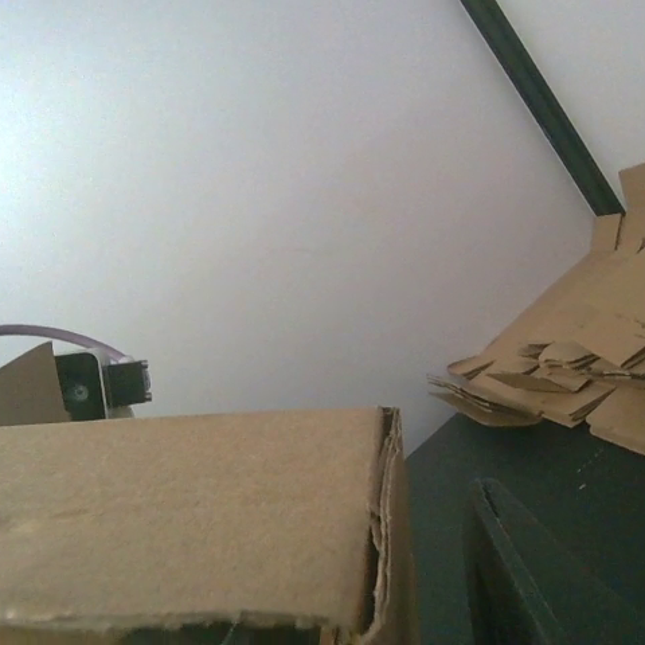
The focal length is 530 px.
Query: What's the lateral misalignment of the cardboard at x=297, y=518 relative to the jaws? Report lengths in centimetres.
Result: Left by 1.4 centimeters.
